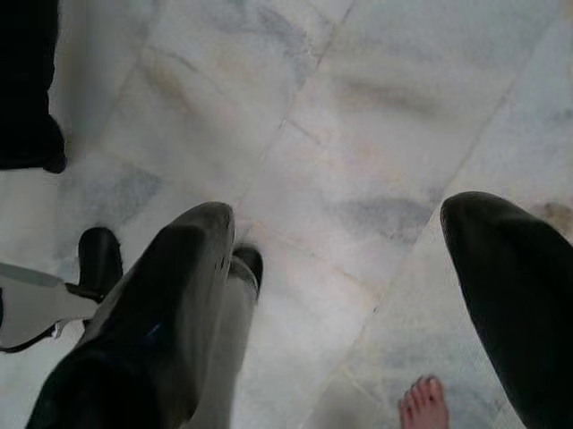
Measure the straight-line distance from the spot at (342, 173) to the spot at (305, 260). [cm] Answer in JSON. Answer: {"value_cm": 17.0}
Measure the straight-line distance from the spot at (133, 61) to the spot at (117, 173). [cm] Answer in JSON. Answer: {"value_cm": 19.8}
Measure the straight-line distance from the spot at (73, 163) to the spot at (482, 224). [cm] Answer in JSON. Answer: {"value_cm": 69.9}
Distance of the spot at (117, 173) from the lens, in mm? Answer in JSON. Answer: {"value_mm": 637}
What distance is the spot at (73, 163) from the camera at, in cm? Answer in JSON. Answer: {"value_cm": 63.3}
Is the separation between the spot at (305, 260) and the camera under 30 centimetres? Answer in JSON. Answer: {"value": false}
